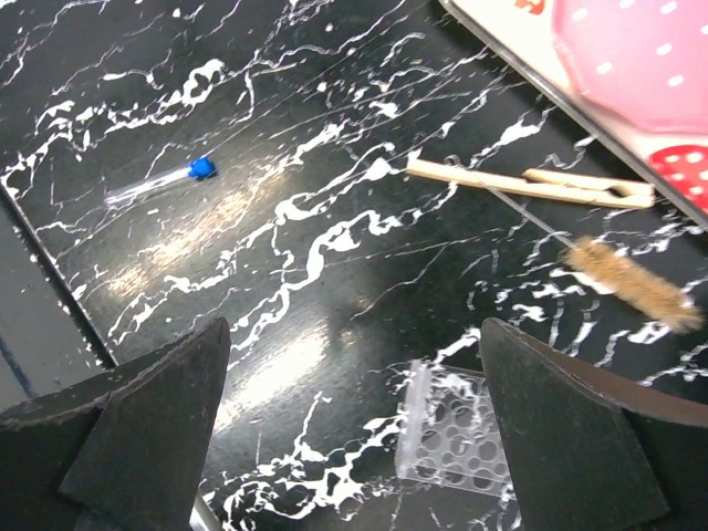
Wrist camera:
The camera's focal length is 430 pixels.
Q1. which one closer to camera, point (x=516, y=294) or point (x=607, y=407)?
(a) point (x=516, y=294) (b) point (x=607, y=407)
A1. b

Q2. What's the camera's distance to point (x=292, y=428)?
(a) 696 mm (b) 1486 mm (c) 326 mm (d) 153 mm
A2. c

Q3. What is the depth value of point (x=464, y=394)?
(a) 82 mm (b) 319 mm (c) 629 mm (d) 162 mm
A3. b

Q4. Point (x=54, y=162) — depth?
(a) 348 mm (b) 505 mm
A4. a

